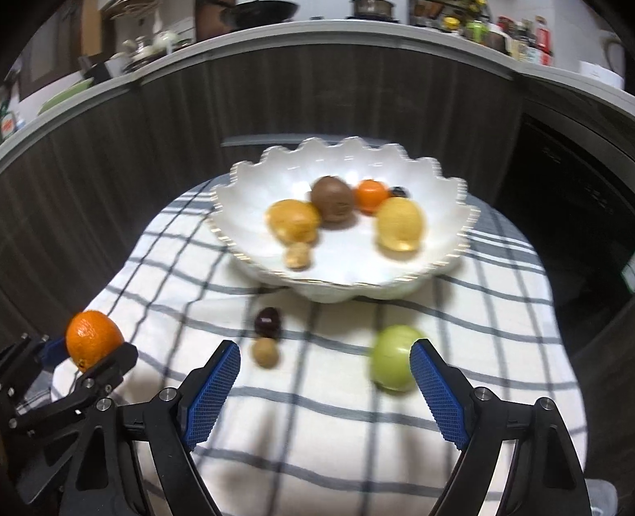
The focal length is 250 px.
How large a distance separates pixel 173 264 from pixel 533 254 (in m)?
0.489

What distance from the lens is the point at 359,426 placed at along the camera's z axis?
14.7cm

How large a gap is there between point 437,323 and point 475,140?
0.704 m

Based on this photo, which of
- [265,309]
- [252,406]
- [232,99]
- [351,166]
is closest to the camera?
[252,406]

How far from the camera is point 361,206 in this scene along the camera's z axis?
304 mm

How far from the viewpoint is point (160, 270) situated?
0.859 feet

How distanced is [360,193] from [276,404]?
24.6cm

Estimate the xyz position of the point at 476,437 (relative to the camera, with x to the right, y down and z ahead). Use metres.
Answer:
(0.045, 0.050, 0.047)

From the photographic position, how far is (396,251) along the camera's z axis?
262 millimetres

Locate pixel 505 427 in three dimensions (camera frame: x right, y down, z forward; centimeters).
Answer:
(5.6, 5.0, 4.6)

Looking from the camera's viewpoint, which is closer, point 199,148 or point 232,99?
point 232,99

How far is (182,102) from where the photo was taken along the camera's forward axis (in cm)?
69.2

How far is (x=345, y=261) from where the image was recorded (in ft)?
0.846

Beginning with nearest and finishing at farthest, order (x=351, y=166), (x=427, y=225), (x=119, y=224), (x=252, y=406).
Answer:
(x=252, y=406) → (x=427, y=225) → (x=351, y=166) → (x=119, y=224)

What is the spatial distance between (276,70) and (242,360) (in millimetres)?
777

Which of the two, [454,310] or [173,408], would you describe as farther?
[454,310]

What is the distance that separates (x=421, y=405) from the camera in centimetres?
15.4

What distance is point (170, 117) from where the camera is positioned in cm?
73.6

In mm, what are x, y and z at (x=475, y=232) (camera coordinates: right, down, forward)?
(220, -39, 300)

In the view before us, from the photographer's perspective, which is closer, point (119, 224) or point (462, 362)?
point (462, 362)

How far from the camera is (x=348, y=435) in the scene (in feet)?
0.468

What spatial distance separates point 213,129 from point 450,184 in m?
0.828

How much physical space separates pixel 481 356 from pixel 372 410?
4.40 inches
